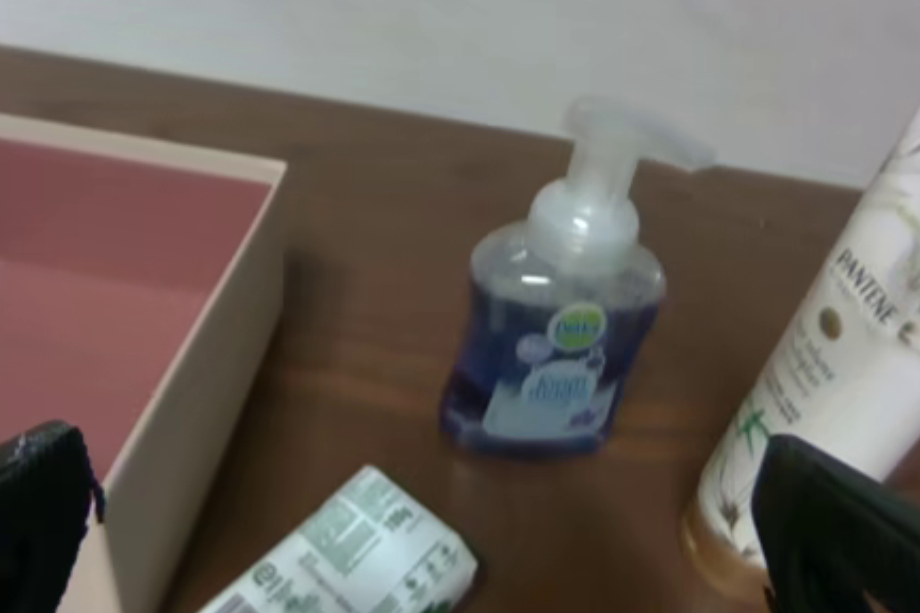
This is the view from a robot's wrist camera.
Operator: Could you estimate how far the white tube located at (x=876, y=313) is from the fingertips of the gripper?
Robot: ~0.175 m.
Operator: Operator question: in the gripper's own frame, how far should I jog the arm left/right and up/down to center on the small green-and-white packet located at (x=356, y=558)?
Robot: Left 0.020 m, then down 0.128 m.
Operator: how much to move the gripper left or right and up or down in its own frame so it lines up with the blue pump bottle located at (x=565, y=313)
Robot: Right 0.057 m, then down 0.066 m.
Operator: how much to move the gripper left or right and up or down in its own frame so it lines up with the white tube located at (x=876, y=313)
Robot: Right 0.137 m, then down 0.035 m.
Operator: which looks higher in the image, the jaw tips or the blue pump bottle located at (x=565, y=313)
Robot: The blue pump bottle located at (x=565, y=313).
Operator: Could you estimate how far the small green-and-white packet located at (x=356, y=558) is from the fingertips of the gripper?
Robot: ~0.162 m.
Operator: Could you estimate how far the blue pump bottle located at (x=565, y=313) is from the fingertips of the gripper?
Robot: ~0.178 m.
